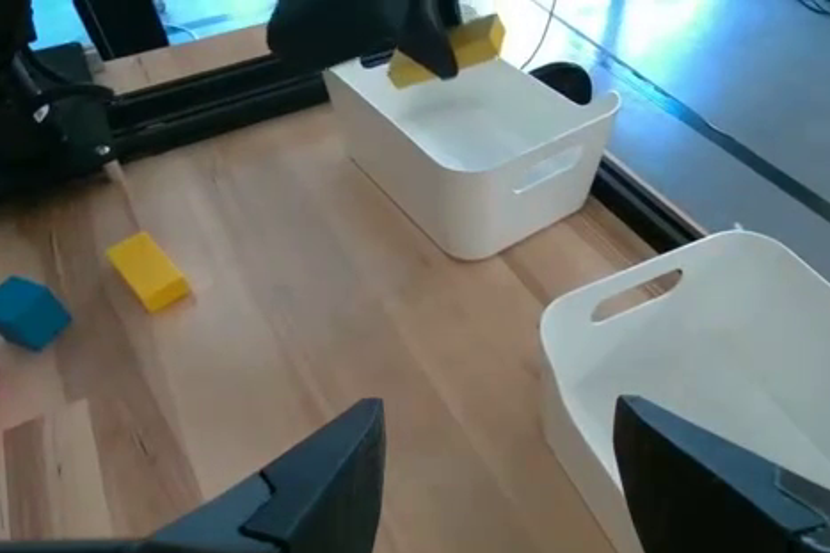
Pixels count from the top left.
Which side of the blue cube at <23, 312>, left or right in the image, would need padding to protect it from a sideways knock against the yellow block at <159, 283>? right
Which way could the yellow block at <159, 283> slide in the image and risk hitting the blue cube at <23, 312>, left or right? left
